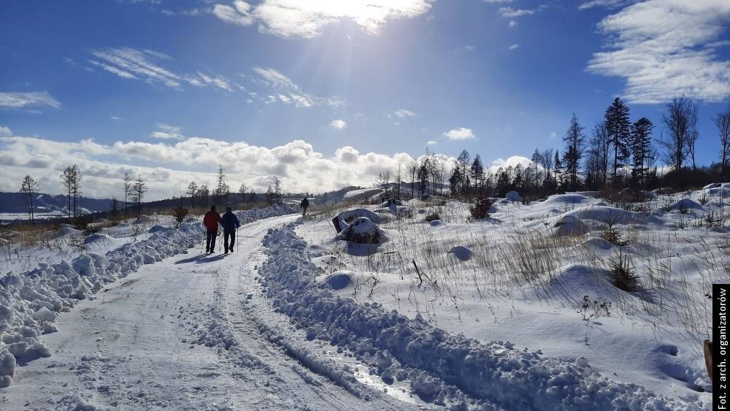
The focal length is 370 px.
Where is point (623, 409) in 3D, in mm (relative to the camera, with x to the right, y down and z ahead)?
(2458, 1940, 3504)

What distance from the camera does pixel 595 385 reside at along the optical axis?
374 cm

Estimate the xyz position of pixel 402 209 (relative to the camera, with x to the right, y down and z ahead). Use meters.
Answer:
(2.57, 0.30, 25.14)

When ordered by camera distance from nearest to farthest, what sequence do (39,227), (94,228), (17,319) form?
(17,319) < (94,228) < (39,227)

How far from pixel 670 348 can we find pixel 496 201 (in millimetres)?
20795

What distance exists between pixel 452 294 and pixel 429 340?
203cm

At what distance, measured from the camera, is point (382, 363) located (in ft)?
15.9

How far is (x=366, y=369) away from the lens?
476cm

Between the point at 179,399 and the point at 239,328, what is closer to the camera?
the point at 179,399

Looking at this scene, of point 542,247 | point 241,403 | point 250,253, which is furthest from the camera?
point 250,253

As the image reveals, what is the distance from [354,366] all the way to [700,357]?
3995 millimetres

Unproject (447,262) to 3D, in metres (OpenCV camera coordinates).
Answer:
(2.14, 1.48, 9.59)

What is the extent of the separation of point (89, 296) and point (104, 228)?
58.9ft

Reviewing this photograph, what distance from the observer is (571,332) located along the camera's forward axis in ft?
15.9

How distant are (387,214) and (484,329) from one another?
58.9ft

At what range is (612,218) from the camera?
1247 centimetres

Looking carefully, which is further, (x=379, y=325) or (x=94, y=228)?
(x=94, y=228)

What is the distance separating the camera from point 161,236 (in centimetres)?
1499

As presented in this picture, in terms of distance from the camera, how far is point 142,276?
30.9ft

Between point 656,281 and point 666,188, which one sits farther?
point 666,188

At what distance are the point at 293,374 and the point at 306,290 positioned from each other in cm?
328

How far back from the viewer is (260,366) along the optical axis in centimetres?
473

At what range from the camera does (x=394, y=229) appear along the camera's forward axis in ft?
54.2
